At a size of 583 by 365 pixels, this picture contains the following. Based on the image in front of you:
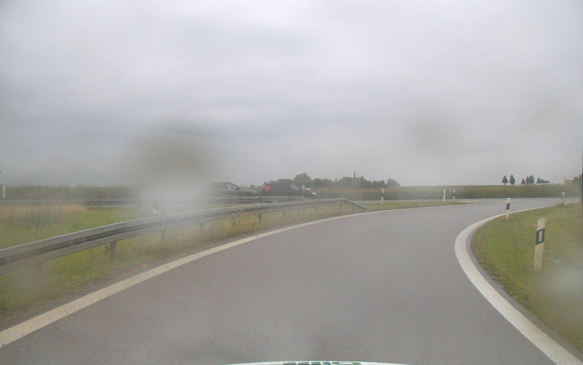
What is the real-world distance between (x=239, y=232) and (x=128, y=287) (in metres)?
6.86

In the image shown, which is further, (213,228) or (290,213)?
(290,213)

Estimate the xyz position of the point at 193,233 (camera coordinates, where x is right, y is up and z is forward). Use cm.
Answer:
(-223, -111, 1064)

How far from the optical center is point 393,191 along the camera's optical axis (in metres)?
49.4

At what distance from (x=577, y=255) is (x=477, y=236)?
3.88 metres

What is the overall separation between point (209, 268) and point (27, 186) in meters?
36.7

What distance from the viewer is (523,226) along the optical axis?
16.8m

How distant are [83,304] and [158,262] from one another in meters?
2.97

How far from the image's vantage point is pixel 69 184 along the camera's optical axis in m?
40.0

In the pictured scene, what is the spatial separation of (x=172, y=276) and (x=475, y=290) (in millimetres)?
4563

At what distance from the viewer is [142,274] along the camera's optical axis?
751cm

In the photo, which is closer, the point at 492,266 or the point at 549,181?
the point at 492,266

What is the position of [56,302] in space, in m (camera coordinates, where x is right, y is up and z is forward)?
(-2.80, -1.37, 5.75)

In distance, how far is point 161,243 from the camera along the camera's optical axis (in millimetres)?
10063

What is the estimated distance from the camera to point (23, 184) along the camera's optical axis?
128 feet

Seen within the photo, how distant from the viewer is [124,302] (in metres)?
5.92

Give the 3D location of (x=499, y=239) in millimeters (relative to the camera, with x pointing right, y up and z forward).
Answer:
(5534, -1551, 13381)

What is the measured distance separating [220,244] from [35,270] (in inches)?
173

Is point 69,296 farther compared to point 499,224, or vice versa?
point 499,224

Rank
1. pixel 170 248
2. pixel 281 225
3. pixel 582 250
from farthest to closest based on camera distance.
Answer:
pixel 281 225, pixel 582 250, pixel 170 248

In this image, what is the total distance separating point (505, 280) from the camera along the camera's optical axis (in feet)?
27.2

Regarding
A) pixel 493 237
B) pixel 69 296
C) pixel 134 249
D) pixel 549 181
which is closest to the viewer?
pixel 69 296

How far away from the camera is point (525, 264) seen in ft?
30.3
